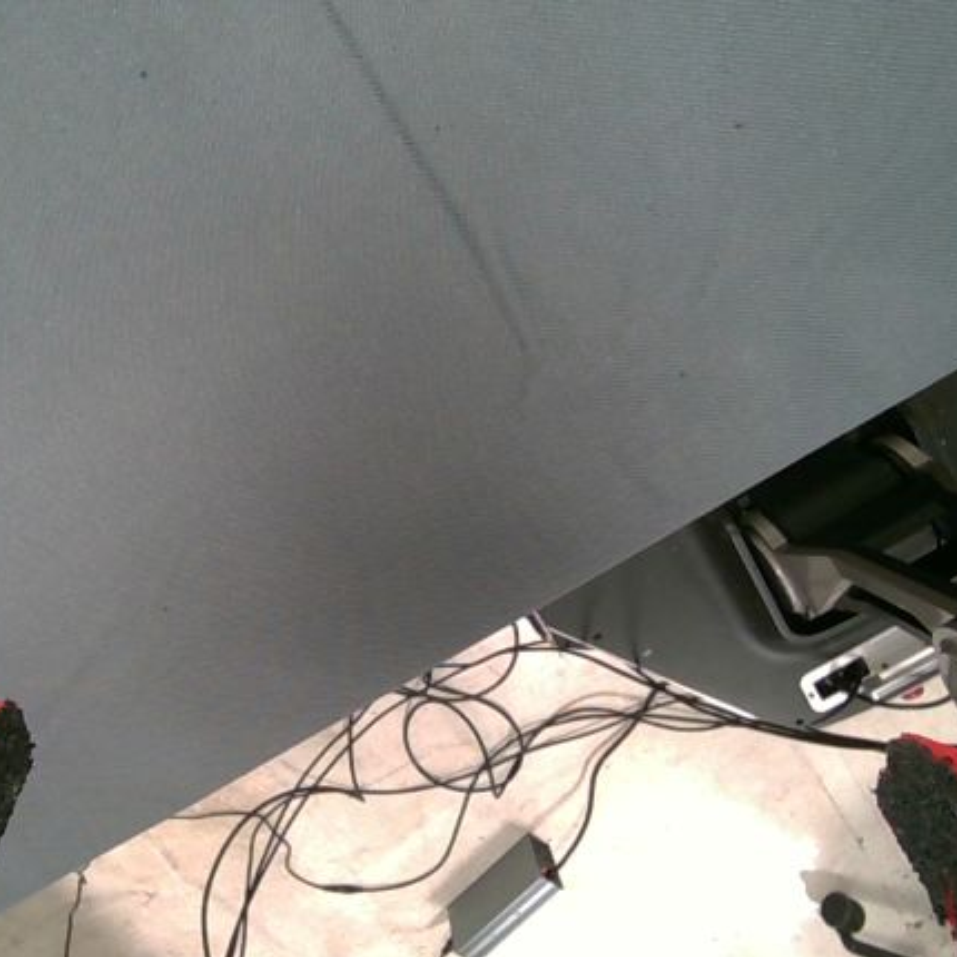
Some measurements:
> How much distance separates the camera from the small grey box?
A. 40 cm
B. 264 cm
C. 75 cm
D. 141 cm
D
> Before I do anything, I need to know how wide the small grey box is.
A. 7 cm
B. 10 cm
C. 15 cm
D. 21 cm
B
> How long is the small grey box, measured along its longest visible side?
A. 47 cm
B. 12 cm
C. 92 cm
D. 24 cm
D
